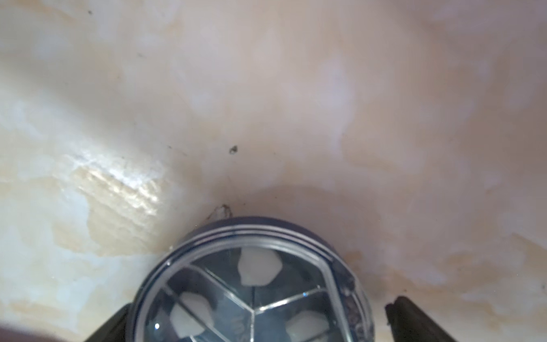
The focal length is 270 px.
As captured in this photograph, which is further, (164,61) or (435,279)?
(435,279)

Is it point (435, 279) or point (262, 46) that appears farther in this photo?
point (435, 279)

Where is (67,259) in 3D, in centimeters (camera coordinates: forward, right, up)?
(9.5, -7.3, -2.9)

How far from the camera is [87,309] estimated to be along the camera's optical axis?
0.100 metres

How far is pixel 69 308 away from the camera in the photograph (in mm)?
100

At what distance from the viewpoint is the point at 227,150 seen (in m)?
0.089

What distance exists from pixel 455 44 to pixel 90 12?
111mm

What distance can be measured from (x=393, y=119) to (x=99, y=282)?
11.5 centimetres

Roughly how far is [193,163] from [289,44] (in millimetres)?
46

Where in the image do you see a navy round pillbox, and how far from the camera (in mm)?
[251,319], 93 mm

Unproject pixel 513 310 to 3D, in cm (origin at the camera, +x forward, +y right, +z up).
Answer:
(10.9, 9.3, -5.0)

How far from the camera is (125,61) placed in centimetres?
8.1

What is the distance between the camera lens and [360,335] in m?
0.089

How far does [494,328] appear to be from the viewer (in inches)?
4.34

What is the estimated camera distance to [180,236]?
0.313 ft

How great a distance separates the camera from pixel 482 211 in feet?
0.323
